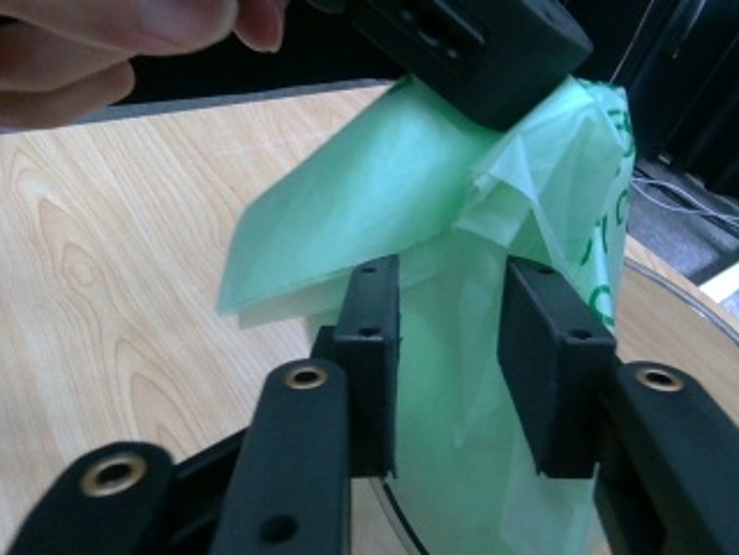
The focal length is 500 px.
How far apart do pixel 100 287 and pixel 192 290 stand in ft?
0.193

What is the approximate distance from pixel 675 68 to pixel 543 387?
1.767 metres

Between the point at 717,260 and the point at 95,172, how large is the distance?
5.993 feet

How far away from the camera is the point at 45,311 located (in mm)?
331

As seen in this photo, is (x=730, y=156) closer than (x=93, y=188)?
No

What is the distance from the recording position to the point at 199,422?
29.6cm

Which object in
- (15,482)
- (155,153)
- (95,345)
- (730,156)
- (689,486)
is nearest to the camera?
(689,486)

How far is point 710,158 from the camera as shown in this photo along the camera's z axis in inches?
72.19

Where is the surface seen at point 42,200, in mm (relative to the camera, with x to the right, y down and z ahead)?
(-250, -60, 400)

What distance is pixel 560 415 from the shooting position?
0.236 feet

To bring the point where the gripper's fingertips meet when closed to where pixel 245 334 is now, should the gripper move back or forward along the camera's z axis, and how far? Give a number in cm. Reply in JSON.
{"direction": "forward", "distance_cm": 23.4}

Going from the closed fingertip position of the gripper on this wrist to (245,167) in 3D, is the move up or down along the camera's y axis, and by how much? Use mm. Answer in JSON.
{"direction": "up", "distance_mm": 109}

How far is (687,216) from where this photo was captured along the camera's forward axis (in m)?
1.770

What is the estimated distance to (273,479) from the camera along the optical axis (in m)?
0.050

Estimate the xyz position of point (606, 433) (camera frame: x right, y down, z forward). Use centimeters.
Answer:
(3.3, 2.2, 6.8)

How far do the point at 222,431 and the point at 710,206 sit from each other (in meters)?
2.064

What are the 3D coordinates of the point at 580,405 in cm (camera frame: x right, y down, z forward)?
(3.1, 1.9, 7.1)

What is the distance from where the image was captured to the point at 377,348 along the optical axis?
0.232ft

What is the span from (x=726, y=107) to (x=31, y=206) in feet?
6.911

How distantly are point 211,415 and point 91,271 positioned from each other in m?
0.144

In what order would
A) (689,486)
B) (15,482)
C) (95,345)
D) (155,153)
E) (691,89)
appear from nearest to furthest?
(689,486) < (15,482) < (95,345) < (155,153) < (691,89)

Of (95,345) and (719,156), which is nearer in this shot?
(95,345)

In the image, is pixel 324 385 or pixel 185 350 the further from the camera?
pixel 185 350

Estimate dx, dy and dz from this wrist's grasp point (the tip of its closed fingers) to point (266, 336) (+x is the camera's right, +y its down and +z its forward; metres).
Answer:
(-0.085, 0.034, 0.235)

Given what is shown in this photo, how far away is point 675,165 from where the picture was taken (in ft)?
6.393

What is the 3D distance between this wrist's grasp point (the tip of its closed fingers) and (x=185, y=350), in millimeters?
257

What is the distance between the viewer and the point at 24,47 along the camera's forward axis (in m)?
0.114
